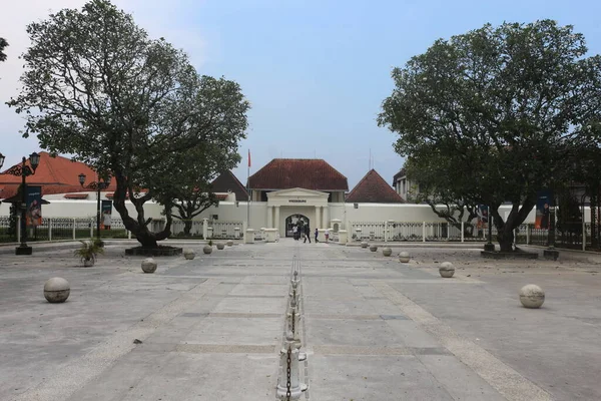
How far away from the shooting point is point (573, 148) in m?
23.0

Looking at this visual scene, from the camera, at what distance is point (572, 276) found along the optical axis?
1719 centimetres

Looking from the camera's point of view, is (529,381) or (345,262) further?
(345,262)

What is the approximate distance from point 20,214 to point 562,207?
1135 inches

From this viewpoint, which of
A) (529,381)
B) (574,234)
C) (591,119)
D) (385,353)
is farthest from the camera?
(574,234)

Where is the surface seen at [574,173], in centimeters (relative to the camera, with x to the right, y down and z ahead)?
(1247, -121, 2389)

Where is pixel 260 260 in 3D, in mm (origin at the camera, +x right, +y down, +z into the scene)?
(-1704, 2567, 22609)

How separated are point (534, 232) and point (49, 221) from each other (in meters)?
33.5

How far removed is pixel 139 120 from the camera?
22.5m

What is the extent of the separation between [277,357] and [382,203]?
161 feet

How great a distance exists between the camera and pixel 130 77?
22.8 m

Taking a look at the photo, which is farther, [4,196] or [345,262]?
[4,196]

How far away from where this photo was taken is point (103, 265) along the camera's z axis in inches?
757

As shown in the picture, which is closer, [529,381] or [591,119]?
[529,381]

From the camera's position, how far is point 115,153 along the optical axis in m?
22.4

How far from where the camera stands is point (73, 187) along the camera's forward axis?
55125 mm

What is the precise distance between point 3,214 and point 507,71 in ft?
149

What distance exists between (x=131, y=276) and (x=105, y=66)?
35.2 ft

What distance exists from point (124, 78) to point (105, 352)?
59.3 feet

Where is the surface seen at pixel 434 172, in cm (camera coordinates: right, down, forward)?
(797, -164, 3128)

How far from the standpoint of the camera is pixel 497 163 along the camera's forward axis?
2206cm

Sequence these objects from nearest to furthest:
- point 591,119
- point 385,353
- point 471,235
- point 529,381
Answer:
point 529,381
point 385,353
point 591,119
point 471,235

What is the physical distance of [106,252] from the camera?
87.5ft
